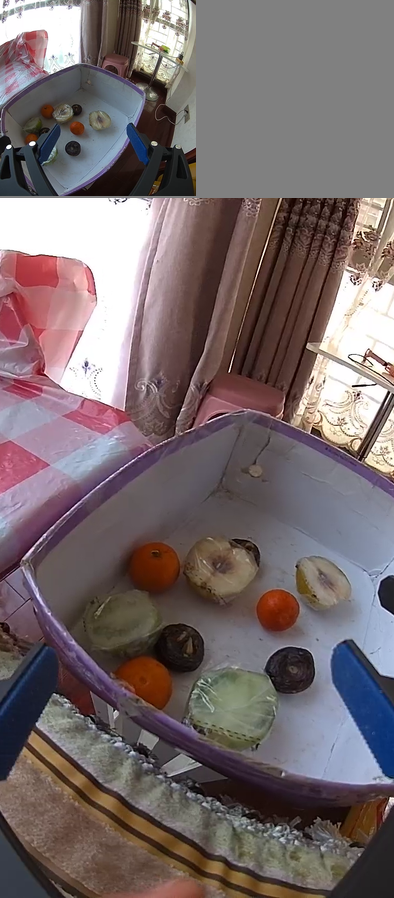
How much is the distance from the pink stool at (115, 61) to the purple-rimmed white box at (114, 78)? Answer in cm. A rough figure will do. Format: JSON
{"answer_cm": 82}
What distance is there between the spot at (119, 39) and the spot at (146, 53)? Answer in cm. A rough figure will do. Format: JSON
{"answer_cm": 54}
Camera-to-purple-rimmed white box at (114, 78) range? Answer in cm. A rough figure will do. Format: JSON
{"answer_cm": 27}
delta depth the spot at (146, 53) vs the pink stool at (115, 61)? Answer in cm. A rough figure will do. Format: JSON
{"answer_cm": 32}
